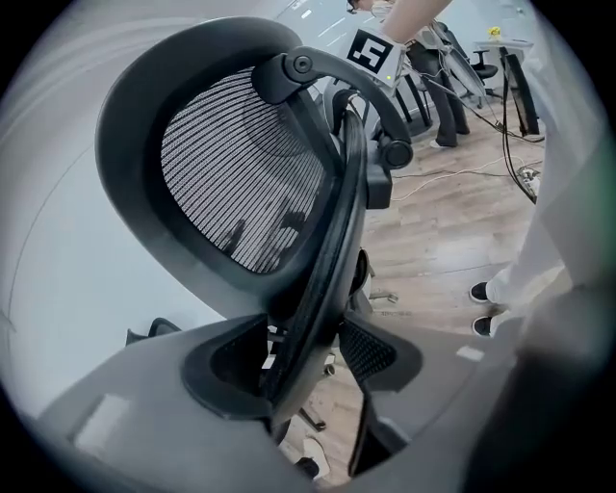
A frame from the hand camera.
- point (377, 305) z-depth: 93 cm
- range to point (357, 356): 8 cm
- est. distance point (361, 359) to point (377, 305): 103 cm
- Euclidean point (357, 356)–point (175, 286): 105 cm
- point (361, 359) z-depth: 8 cm
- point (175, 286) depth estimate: 69 cm
